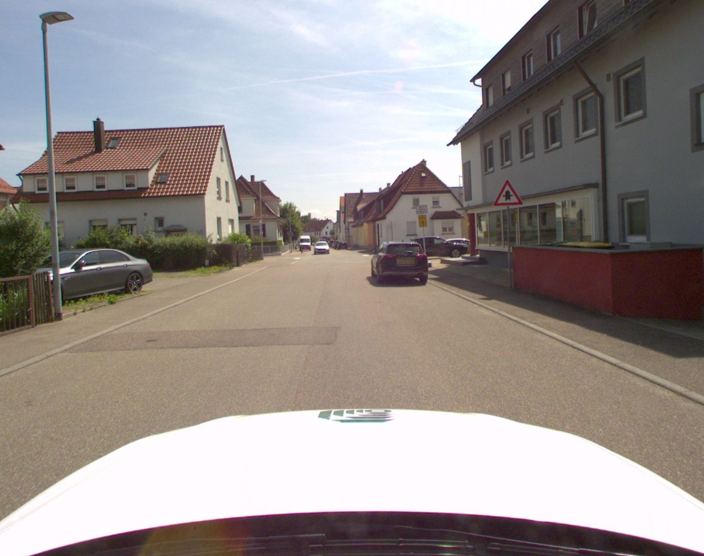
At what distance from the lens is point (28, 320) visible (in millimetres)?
8857

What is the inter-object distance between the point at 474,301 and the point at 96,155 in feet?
90.1

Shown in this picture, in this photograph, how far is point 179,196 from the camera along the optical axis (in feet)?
85.7

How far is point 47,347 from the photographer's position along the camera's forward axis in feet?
23.1

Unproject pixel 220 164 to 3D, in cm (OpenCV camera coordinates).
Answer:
(-907, -778, 3025)

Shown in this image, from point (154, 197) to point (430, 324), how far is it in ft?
74.7

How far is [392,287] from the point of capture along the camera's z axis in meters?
14.6

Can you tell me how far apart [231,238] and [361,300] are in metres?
20.4

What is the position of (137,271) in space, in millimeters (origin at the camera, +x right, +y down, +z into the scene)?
(-6733, -242, 14022)

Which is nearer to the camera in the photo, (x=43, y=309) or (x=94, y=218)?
(x=43, y=309)

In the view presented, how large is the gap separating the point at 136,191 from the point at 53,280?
18.9 m

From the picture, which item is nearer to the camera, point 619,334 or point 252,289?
point 619,334

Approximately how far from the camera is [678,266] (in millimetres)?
8328

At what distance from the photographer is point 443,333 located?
7.43m

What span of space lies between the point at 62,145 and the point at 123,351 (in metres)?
29.5

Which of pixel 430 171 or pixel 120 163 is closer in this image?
pixel 120 163

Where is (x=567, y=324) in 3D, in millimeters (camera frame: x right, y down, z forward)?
(3608, 751, 7656)

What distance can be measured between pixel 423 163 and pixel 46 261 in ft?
148

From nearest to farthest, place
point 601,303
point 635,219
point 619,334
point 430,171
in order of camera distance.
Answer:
point 619,334
point 601,303
point 635,219
point 430,171

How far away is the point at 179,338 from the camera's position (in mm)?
7570

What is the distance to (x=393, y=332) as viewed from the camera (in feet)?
24.8

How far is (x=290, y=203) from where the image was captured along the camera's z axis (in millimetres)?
77737

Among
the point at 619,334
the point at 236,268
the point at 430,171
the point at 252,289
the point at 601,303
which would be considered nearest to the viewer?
the point at 619,334
